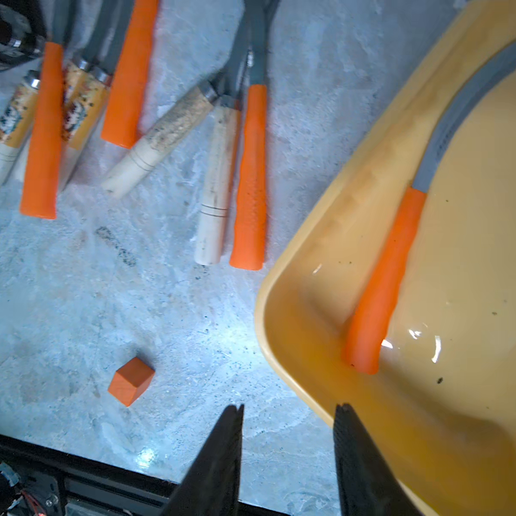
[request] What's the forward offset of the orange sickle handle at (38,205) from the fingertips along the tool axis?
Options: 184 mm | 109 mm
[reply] 184 mm
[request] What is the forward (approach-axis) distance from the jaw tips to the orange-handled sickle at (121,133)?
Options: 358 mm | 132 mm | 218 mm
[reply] 218 mm
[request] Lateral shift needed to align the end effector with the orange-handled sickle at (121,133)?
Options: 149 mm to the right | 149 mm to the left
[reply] 149 mm to the left
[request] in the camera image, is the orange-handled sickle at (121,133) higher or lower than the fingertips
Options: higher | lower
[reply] higher
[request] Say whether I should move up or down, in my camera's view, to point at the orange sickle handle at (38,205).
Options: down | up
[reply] up
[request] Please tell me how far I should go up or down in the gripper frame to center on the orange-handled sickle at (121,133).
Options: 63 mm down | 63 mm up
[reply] 63 mm up
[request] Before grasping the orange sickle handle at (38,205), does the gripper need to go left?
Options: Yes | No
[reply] Yes
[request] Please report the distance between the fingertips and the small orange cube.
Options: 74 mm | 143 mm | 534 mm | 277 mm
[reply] 277 mm
